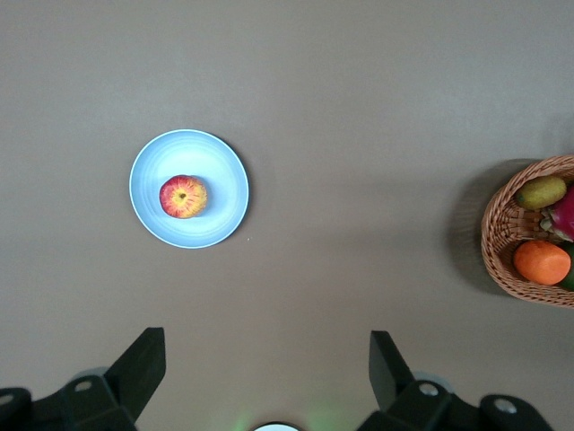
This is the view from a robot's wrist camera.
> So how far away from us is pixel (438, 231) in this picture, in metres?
That's 0.612 metres.
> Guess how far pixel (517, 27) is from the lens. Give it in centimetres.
The camera is 54.4 centimetres from pixel (517, 27).
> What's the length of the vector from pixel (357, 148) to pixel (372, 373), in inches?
Roughly 18.9 inches in a straight line.
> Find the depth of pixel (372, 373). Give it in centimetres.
Maybe 14.8 centimetres.
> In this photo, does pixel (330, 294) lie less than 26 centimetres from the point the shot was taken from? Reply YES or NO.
NO.
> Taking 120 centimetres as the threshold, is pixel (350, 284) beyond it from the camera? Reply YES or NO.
NO.
